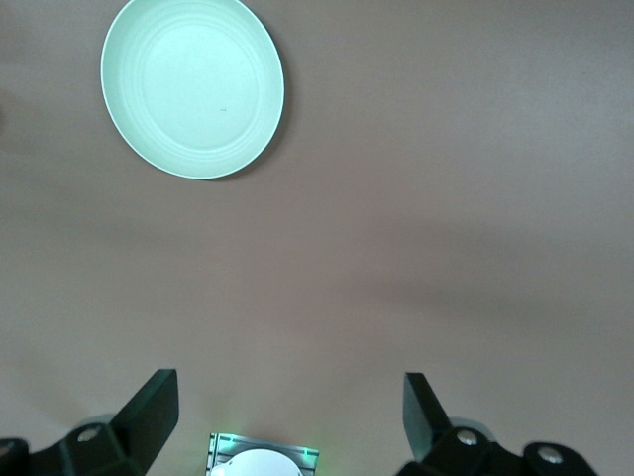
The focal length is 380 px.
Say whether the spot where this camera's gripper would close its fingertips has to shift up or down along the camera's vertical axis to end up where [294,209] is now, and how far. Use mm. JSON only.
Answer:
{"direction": "up", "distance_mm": 102}

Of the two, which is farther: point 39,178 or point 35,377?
point 35,377

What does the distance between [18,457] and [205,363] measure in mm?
559

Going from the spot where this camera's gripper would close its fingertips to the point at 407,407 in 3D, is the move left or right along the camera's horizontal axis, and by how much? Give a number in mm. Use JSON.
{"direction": "right", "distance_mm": 44}

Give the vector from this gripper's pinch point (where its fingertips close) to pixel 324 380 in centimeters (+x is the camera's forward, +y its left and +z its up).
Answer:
(46.5, -1.9, -17.1)

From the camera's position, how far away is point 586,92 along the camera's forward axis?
481 millimetres

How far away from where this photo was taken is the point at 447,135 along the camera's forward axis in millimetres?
502

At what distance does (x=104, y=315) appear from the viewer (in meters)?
0.602

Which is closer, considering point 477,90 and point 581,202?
point 477,90

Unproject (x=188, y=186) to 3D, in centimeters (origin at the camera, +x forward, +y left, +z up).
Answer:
(53.3, 18.2, 7.3)

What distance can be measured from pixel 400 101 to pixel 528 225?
0.251 metres

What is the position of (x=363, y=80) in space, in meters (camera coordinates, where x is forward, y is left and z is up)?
(0.484, -0.055, 0.201)

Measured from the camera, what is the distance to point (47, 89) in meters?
0.499

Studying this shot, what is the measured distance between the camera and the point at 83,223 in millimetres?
555

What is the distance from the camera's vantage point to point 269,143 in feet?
1.676

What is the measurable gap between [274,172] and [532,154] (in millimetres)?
345

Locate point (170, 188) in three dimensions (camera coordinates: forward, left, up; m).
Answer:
(0.535, 0.208, 0.071)

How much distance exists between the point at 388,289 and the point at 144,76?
0.440 m

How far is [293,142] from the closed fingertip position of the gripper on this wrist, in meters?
0.395

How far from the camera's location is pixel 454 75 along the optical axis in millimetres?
479

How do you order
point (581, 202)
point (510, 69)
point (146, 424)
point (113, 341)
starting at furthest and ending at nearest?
point (113, 341) → point (581, 202) → point (510, 69) → point (146, 424)

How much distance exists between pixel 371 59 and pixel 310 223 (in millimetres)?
227

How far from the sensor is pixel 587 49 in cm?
46.5

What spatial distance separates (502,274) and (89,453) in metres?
0.567

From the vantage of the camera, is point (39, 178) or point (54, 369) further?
point (54, 369)

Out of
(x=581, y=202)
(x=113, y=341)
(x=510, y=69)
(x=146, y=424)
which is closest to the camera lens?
(x=146, y=424)

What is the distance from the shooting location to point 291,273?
57.0 cm
